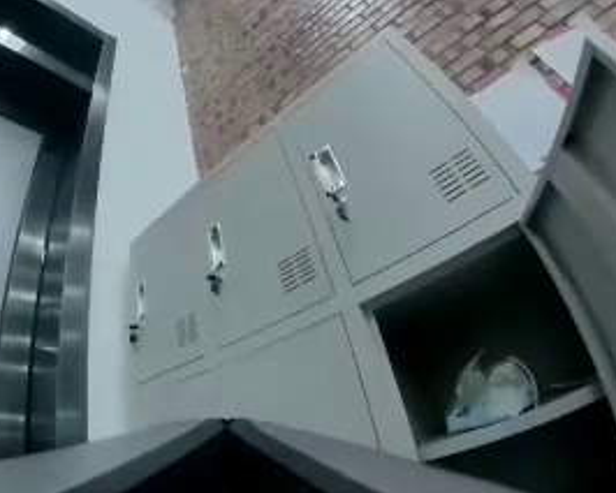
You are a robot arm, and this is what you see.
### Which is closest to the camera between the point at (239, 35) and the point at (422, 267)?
the point at (422, 267)

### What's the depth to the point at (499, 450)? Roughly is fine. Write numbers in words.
fifty-five centimetres

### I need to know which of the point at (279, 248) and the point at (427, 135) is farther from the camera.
the point at (279, 248)

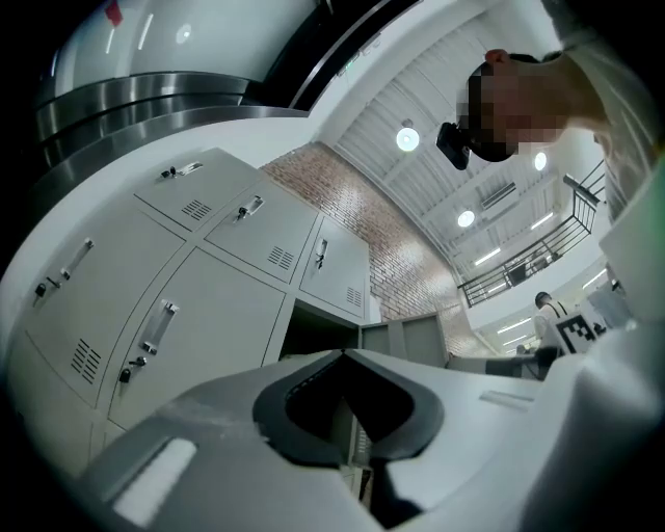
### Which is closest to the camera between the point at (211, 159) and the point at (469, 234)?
the point at (211, 159)

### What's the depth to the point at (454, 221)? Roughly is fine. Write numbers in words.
four hundred eighteen centimetres

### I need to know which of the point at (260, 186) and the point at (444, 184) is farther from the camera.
the point at (444, 184)

